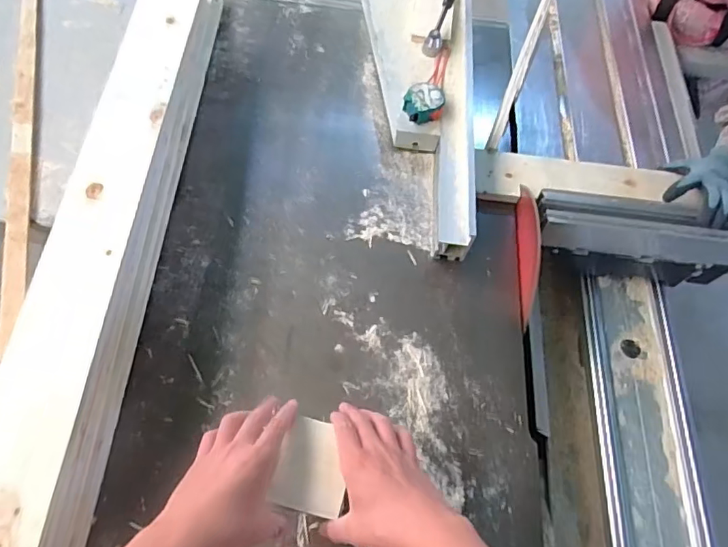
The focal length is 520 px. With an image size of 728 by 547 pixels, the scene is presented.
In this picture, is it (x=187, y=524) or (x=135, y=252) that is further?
(x=135, y=252)

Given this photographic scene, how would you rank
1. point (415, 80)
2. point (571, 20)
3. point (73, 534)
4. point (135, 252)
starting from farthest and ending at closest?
point (571, 20)
point (415, 80)
point (135, 252)
point (73, 534)

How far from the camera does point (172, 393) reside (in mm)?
653

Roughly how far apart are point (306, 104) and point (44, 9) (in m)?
0.459

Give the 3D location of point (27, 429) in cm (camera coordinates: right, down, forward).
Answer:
(-31.3, 14.5, 48.6)

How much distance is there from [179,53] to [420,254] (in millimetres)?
445

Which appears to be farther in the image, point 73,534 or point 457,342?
point 457,342

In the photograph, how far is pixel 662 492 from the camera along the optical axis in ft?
2.470

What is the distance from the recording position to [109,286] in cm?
56.7

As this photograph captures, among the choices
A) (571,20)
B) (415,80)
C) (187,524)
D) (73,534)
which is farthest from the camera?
(571,20)

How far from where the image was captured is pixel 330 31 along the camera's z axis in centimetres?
95.1

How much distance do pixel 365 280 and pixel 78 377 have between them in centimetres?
37.8

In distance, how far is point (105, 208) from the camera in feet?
2.000

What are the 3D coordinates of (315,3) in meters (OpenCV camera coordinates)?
(-0.090, -0.501, 0.974)

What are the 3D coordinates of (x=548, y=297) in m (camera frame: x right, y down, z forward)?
(0.327, 0.042, 0.926)

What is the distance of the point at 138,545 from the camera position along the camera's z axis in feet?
1.252

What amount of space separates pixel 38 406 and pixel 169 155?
0.390 meters

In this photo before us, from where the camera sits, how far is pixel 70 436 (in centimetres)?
49.6

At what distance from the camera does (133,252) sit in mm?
630

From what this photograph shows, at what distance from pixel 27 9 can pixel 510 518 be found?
1.047 meters

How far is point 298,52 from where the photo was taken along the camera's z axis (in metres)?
0.915

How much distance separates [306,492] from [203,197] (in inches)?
18.03

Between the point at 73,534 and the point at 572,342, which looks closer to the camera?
the point at 73,534
